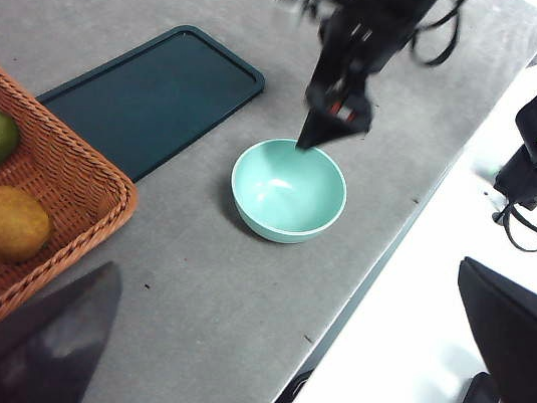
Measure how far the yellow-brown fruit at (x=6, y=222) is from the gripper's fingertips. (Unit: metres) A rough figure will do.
0.36 metres.
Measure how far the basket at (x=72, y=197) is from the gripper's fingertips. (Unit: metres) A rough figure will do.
0.40 metres.
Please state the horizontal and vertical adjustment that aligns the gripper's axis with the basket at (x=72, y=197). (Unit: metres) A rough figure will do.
0.22 metres left, 0.12 metres down.
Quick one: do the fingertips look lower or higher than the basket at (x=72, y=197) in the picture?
Lower.
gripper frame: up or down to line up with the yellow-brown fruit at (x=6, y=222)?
Down.
